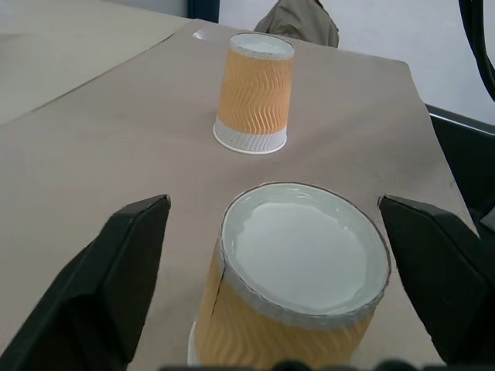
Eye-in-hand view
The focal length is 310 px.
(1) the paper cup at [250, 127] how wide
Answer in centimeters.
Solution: Close to 5.8 centimeters.
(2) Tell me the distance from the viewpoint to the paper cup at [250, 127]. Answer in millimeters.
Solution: It's about 260 millimeters away.
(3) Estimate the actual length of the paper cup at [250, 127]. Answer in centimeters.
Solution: It comes to about 10.0 centimeters.
